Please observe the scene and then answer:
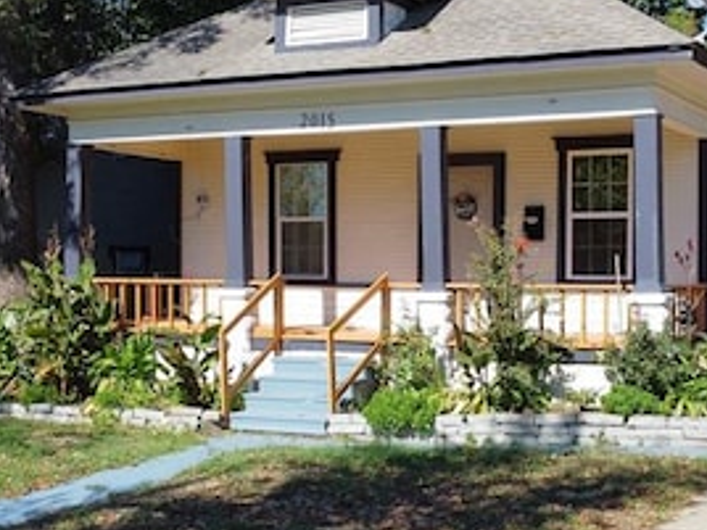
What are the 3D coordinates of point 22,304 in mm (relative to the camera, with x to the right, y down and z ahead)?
(-4167, 507, 15000)

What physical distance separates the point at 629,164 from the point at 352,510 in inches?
318

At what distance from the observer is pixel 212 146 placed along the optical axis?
17.6m

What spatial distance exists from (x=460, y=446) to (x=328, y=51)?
5864 mm

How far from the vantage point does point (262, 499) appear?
8779 millimetres

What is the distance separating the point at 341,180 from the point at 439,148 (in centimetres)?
335

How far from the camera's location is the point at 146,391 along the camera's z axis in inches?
533

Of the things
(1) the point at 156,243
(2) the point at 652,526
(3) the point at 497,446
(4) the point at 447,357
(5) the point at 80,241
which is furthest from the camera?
(1) the point at 156,243

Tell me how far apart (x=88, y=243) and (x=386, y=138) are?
170 inches

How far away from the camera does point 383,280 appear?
13309 mm

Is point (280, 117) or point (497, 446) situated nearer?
point (497, 446)

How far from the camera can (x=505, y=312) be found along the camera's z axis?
11.7 m

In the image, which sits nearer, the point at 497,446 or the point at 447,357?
the point at 497,446

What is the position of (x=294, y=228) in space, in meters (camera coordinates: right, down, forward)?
(-0.85, -0.53, 17.00)

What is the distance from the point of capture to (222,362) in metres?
12.7

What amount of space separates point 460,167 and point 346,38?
2.44 meters

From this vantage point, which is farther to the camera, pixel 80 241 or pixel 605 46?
pixel 80 241

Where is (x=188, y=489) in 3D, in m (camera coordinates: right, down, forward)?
(-1.32, 1.80, 9.40)

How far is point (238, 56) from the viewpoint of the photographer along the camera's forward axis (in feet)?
51.0

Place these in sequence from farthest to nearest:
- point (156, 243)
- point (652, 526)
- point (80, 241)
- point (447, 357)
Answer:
point (156, 243) > point (80, 241) > point (447, 357) > point (652, 526)

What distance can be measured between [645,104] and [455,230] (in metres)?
4.22

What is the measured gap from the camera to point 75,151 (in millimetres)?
16375

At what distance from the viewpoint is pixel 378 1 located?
14.7 m
